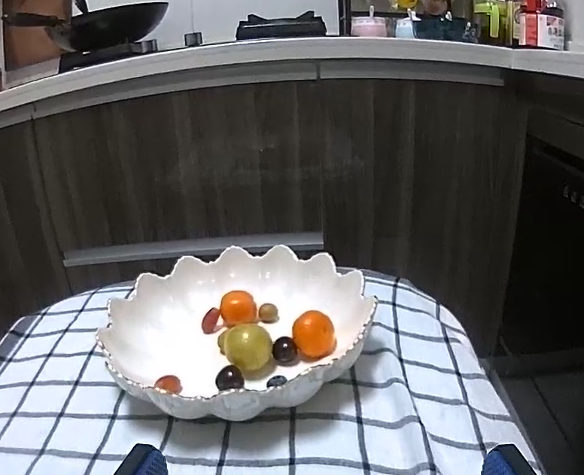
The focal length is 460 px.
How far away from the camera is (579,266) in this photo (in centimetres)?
63.3

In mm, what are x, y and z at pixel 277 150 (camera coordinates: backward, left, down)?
(-881, 29, -166)

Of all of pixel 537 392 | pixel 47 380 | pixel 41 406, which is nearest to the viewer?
pixel 41 406

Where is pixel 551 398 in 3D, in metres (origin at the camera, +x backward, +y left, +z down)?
(-0.720, -0.478, 0.282)

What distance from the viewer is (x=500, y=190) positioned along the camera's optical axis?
89.1cm

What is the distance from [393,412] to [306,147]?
1.964 feet

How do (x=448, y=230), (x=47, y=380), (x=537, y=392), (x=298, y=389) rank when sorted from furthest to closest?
1. (x=448, y=230)
2. (x=537, y=392)
3. (x=47, y=380)
4. (x=298, y=389)

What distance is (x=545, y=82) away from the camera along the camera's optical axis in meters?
0.700

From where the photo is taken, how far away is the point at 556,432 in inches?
27.04

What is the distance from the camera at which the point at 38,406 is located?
41.6 centimetres

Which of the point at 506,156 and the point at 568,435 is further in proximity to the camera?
the point at 506,156

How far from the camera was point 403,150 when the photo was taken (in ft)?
2.861

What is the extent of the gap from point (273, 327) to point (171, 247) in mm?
495

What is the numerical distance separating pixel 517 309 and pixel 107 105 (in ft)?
3.052

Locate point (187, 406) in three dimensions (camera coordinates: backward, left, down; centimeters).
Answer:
(-35.1, 8.7, 13.4)

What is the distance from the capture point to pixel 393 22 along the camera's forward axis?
1047mm

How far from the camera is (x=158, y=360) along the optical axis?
18.70 inches

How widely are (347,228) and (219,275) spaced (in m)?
0.416

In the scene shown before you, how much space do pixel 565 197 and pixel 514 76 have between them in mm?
286

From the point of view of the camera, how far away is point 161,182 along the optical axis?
907mm

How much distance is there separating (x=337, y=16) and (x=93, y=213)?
888 millimetres

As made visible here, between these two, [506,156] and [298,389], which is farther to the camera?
[506,156]

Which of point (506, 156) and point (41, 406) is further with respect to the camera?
point (506, 156)
